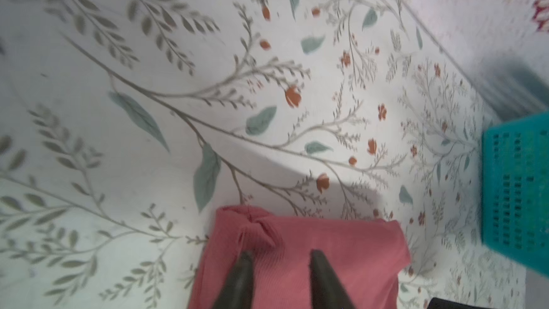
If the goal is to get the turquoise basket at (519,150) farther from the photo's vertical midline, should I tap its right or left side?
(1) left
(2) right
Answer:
(1) left
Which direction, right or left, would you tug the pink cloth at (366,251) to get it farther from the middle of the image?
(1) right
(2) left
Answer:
(1) right
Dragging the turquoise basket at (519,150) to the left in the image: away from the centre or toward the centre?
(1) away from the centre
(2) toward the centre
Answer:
(2) toward the centre
